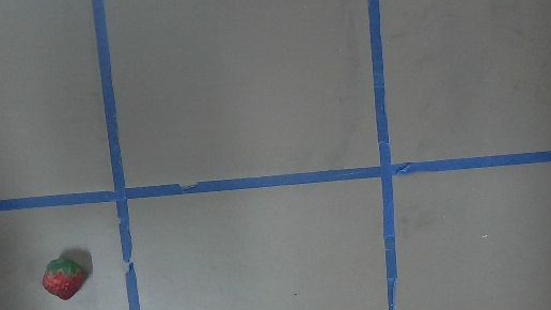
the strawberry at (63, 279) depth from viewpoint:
43.0 cm
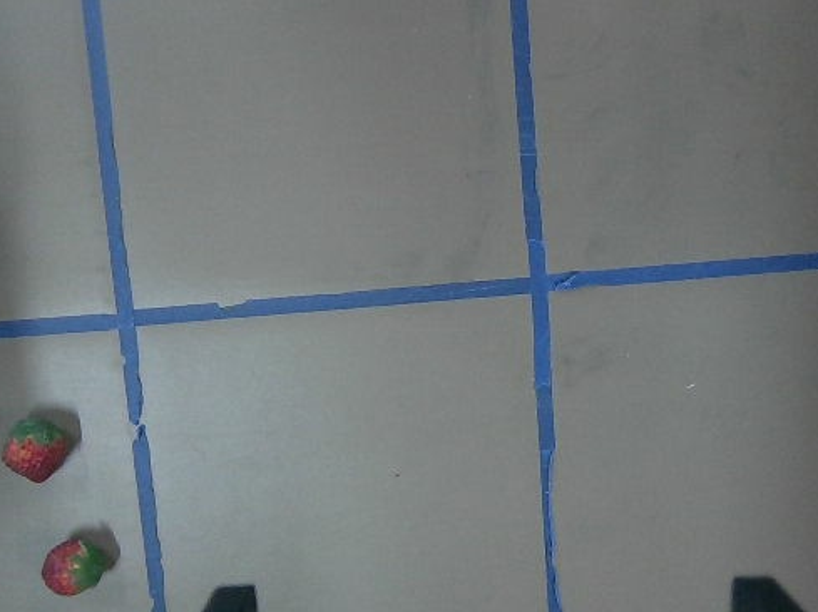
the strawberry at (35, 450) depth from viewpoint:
43.1 cm
